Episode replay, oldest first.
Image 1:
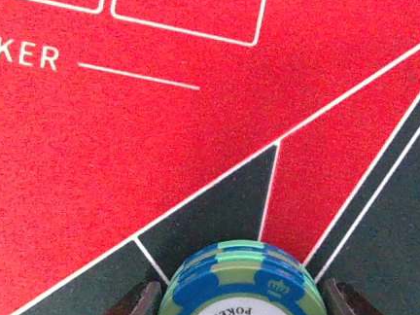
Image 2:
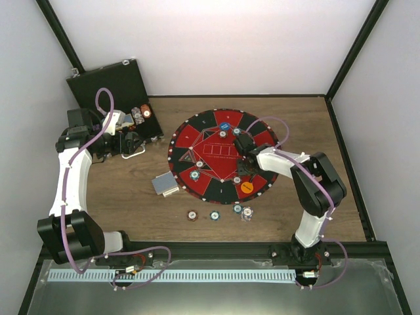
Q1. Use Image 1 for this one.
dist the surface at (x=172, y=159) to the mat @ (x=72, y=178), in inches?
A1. Roughly 1.0 inches

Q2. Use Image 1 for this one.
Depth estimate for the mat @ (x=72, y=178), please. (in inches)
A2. Roughly 3.7 inches

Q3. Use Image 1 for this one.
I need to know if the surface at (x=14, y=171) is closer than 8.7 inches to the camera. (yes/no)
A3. Yes

